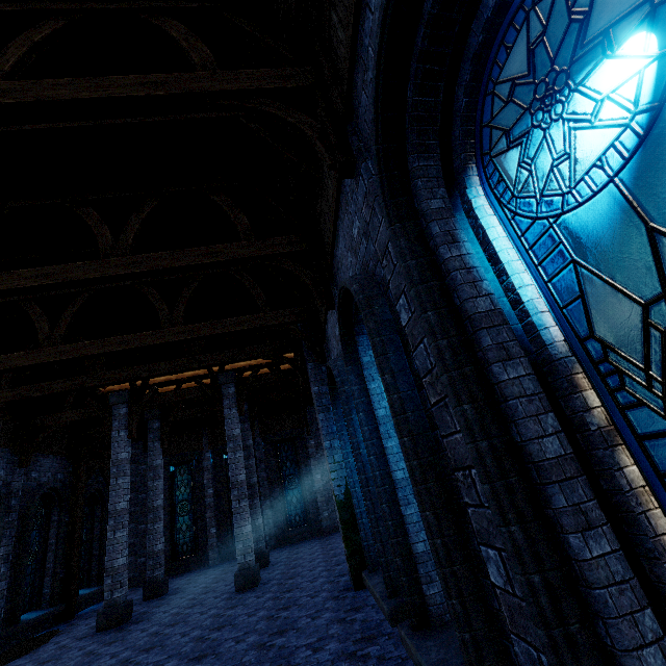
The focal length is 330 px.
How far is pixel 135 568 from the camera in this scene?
1684cm

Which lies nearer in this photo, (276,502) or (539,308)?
(539,308)

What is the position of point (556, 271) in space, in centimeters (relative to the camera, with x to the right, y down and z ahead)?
(125, -35, 186)

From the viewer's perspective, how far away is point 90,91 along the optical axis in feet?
12.0

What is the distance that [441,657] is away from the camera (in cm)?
315

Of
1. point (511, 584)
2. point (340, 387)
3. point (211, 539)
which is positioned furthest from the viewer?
point (211, 539)

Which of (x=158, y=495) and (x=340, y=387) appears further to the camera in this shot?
(x=158, y=495)

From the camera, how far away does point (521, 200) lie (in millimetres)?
2014

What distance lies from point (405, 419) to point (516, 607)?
1.42 meters

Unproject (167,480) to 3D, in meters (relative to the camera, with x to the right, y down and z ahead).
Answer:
(-9.38, 8.33, 18.83)

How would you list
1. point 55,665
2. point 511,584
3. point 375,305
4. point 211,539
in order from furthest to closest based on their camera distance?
point 211,539 → point 55,665 → point 375,305 → point 511,584

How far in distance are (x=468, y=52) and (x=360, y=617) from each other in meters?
8.18

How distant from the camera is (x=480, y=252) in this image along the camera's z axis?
2.29 m

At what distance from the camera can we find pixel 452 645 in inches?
128

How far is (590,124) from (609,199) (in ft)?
1.19

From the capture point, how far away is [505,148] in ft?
6.80

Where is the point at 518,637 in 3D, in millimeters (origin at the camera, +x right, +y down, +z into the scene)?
(1135, 1860, 2035)

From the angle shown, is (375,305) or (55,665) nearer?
(375,305)

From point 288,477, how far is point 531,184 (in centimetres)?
2026

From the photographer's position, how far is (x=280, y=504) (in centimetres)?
1870

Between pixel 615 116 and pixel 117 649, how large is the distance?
12.2 m

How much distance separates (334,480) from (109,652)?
639cm

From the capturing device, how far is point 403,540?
4125 mm
